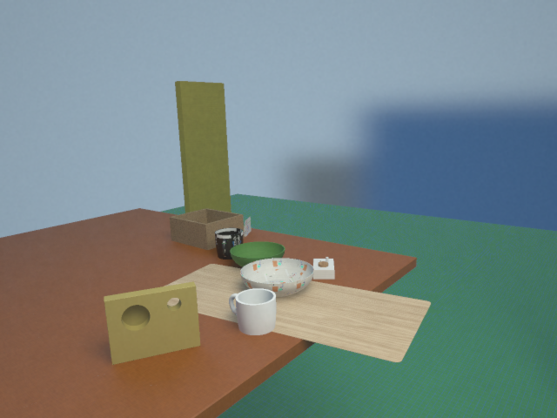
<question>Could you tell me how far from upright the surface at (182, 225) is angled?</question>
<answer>0°</answer>
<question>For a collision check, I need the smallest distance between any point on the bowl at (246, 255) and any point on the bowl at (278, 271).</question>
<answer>0.011 m</answer>
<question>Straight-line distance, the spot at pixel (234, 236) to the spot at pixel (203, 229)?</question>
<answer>0.156 m</answer>
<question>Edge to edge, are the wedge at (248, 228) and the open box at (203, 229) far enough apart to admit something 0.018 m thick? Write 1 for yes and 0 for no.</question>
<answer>0</answer>
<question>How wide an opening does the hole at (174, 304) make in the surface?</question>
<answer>0.025 m</answer>
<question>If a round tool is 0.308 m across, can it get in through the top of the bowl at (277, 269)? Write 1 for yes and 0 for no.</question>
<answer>0</answer>
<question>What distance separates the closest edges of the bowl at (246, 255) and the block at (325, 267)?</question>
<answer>0.082 m</answer>
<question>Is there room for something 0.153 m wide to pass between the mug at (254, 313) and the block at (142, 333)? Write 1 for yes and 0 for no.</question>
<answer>0</answer>
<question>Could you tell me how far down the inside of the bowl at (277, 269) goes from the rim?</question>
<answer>0.046 m</answer>
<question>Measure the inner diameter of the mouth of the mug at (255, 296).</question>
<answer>0.071 m</answer>
